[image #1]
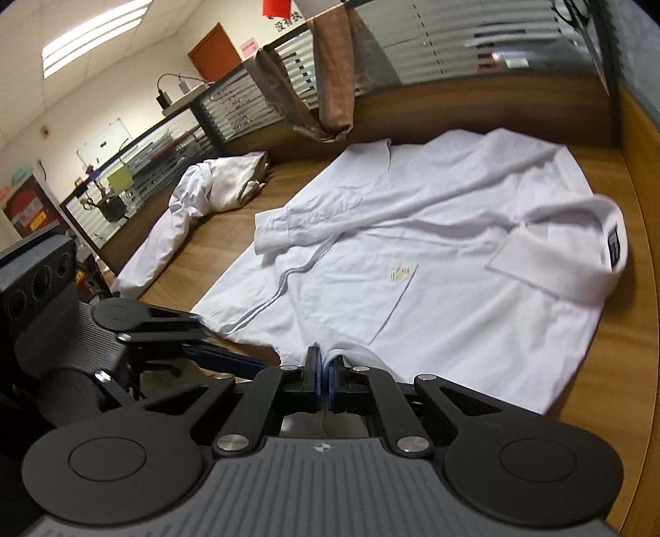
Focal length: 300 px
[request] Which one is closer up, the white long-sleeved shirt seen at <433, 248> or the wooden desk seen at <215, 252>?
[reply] The white long-sleeved shirt
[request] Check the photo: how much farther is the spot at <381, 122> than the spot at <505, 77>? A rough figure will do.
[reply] 10 inches
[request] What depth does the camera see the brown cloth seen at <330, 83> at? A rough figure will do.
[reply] 24 inches
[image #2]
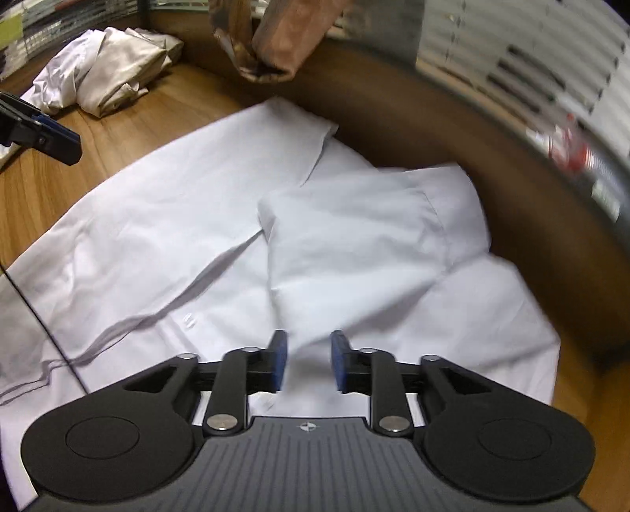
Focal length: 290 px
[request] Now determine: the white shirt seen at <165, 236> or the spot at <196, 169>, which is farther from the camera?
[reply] The spot at <196, 169>
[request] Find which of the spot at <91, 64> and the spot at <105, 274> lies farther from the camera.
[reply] The spot at <91, 64>
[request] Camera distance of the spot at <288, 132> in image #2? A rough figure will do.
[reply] 15 inches
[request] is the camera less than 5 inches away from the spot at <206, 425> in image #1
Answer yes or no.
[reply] Yes
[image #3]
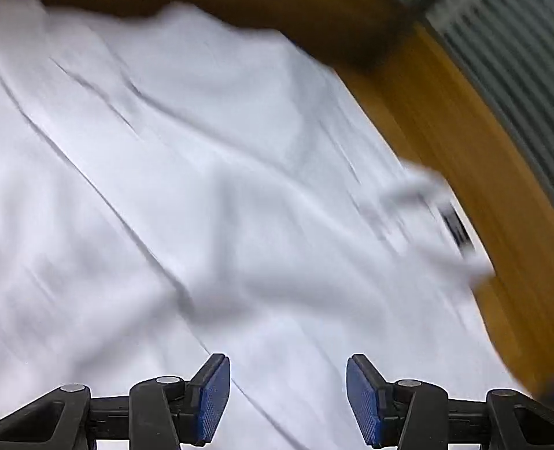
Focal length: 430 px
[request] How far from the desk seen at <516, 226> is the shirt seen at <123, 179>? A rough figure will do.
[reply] 17 inches
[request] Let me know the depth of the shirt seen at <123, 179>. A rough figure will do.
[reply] 10 inches
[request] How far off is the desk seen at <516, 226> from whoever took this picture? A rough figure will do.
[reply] 18 inches
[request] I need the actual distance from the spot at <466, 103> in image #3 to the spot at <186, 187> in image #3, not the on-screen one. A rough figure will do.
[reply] 15 inches
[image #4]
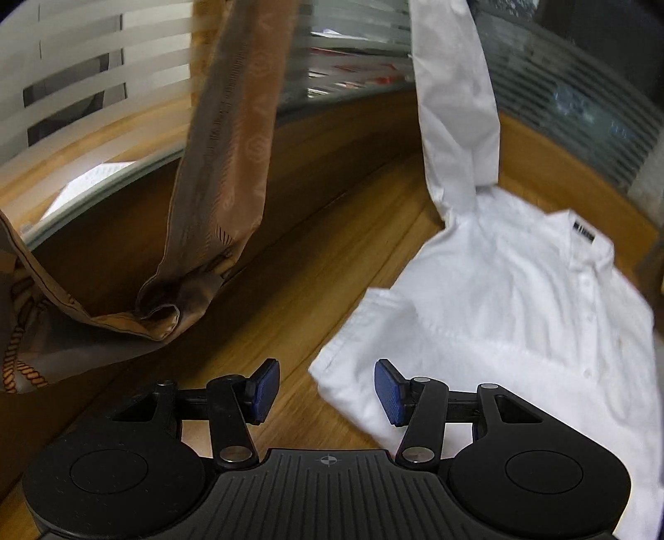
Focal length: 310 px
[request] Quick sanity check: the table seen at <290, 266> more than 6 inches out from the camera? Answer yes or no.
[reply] Yes
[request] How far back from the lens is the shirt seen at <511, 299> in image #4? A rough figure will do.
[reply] 12 inches
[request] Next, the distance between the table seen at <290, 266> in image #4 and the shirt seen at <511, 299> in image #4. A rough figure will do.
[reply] 9 inches
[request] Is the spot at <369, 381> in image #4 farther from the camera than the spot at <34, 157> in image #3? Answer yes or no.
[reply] No
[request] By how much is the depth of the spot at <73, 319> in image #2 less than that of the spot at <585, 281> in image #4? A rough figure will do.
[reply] 5 inches
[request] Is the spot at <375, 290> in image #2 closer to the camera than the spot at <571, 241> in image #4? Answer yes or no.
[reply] Yes
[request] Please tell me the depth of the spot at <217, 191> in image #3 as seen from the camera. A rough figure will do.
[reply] 12 inches
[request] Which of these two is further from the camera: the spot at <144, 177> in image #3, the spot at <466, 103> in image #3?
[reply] The spot at <466, 103> in image #3
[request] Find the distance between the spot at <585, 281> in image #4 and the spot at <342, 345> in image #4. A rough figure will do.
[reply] 16 inches
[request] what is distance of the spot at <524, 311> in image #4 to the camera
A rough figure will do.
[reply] 12 inches
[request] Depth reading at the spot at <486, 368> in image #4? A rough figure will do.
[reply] 9 inches
